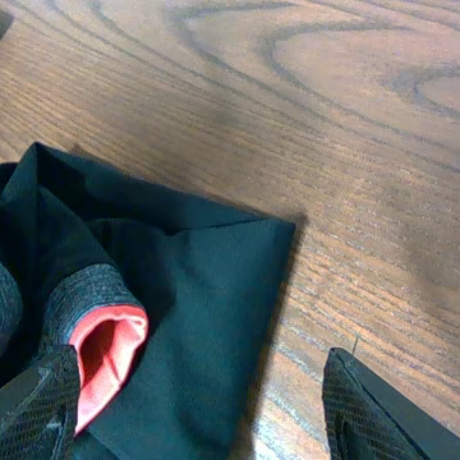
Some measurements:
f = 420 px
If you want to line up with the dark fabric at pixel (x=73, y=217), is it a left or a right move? left
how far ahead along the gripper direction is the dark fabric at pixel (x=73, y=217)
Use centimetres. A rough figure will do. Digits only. 18
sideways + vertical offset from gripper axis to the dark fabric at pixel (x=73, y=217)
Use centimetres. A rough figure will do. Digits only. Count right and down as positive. -9, 4
